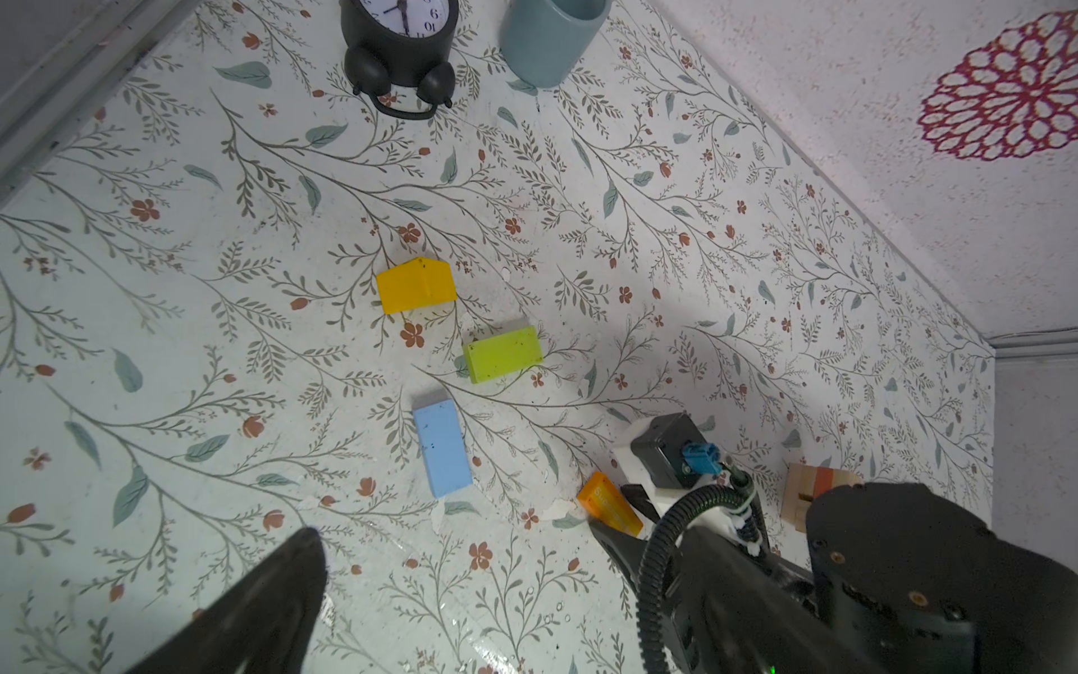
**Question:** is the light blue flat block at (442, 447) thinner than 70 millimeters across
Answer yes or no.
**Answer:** yes

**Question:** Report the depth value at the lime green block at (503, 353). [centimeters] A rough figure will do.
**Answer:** Depth: 30 centimeters.

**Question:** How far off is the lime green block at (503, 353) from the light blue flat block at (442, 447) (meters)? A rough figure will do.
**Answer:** Just about 0.08 meters.

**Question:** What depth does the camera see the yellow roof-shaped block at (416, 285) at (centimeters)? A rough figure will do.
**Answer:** 27 centimeters or so.

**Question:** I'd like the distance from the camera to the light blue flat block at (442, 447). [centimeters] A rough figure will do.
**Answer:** I'd say 27 centimeters.

